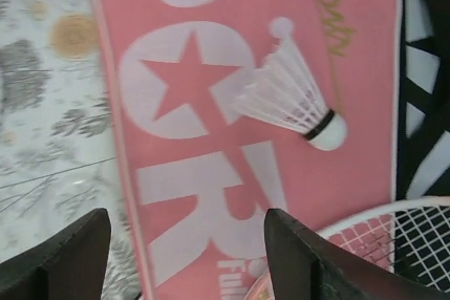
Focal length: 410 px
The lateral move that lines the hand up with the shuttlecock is 2.4 in right.
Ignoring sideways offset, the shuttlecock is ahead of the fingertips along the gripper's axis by 4.6 in.
